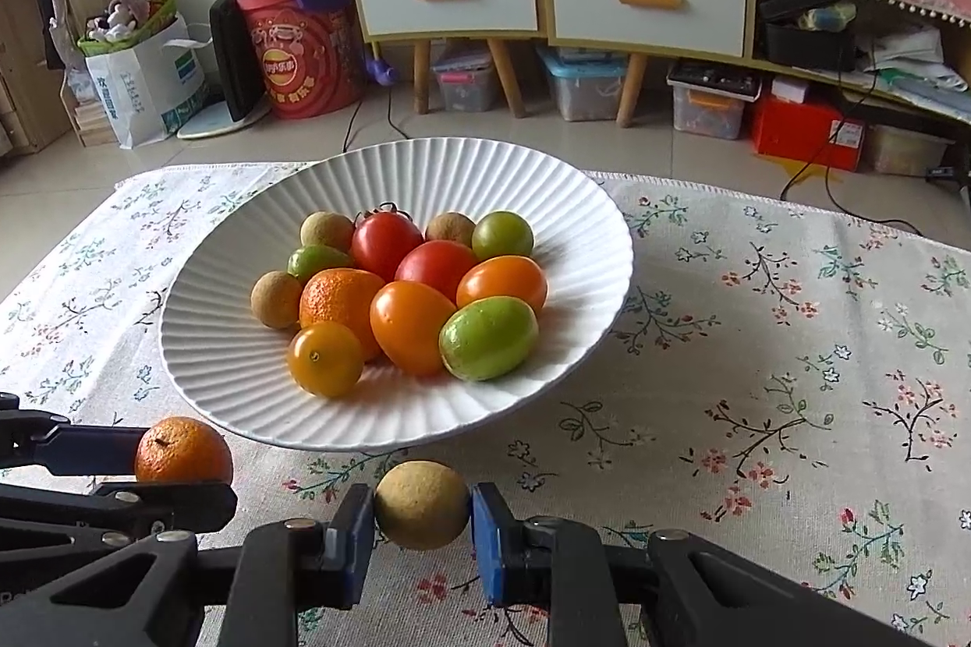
How wide is the green fruit located at x=488, y=337 where the fingers would close on it? (Unit: cm)
=> I'd put it at 3.5 centimetres.
the small brown round fruit located at x=419, y=500 or the white ribbed plate nearer to camera
=> The small brown round fruit is the nearer one.
